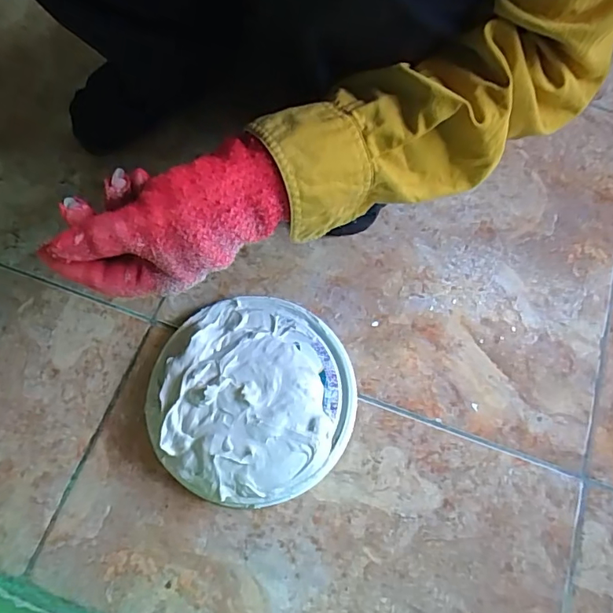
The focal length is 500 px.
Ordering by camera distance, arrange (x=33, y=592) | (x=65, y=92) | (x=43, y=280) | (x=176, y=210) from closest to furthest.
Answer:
(x=176, y=210) < (x=33, y=592) < (x=43, y=280) < (x=65, y=92)

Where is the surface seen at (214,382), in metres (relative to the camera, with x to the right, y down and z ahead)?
(-0.076, 0.062, 0.409)

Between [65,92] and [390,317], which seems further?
[65,92]

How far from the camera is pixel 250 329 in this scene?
442 millimetres

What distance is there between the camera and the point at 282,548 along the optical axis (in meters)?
0.396

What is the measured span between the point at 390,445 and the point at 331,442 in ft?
0.177

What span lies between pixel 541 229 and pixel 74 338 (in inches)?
18.34

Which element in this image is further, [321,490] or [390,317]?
[390,317]

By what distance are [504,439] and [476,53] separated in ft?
1.009

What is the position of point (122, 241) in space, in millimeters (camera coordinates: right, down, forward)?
(-101, -36, 274)

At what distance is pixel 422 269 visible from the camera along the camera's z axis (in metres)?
0.485

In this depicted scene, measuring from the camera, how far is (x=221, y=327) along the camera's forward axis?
44.1 cm

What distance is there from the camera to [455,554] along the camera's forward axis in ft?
1.306

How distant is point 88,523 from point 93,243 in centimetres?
25.2

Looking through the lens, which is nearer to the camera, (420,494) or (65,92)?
(420,494)

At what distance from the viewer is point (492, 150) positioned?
0.990 ft

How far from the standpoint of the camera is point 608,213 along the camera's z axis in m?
0.514

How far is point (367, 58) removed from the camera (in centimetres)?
52.2

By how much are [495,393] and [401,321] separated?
0.104 metres

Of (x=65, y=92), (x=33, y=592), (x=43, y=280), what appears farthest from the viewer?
(x=65, y=92)

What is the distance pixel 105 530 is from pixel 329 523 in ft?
0.590

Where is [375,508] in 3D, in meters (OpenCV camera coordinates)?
(0.057, 0.166, 0.409)

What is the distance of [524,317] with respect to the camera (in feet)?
1.549
